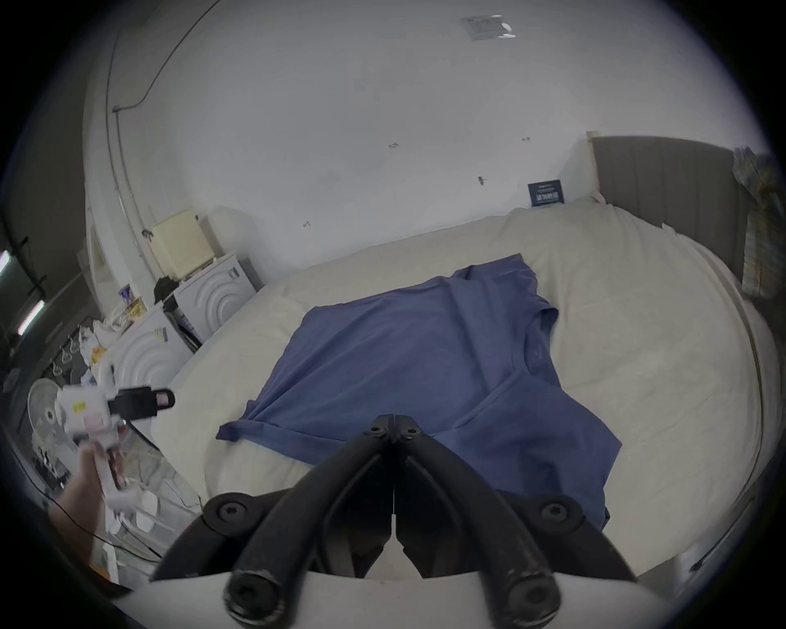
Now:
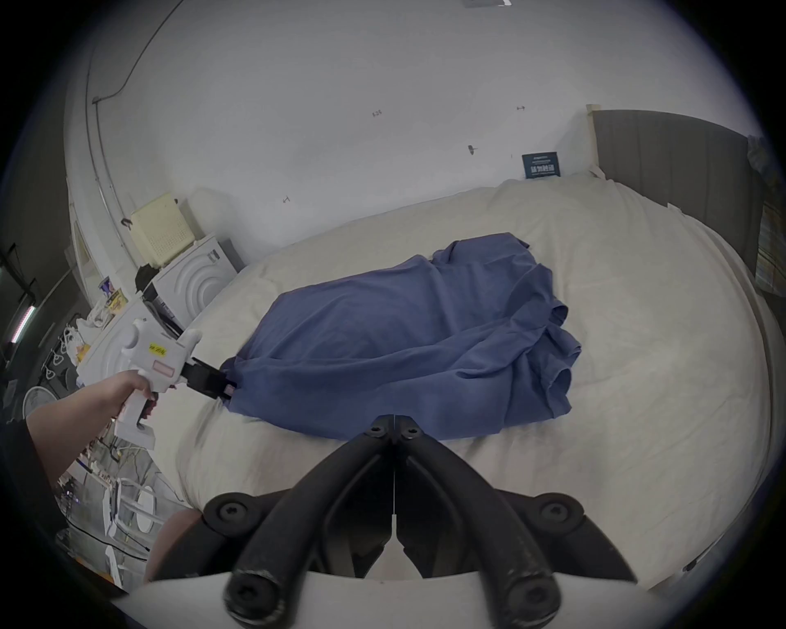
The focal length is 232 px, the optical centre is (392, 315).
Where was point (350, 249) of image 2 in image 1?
[372, 274]
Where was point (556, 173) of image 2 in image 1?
[560, 200]
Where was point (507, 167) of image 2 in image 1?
[515, 197]
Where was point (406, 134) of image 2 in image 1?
[422, 165]
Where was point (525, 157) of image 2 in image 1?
[530, 186]
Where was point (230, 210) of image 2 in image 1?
[251, 230]
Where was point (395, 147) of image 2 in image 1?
[411, 177]
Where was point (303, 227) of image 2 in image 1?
[322, 250]
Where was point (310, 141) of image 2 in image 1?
[331, 169]
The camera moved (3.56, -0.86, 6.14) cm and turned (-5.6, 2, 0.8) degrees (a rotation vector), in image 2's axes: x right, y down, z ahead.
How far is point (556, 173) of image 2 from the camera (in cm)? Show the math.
Same point in image 1: (560, 200)
Lens distortion: too large to triangulate
Depth by eye ≈ 75.4 cm
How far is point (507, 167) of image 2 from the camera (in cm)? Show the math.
Same point in image 1: (515, 197)
Lens distortion: too large to triangulate
Depth by eye ≈ 81.4 cm
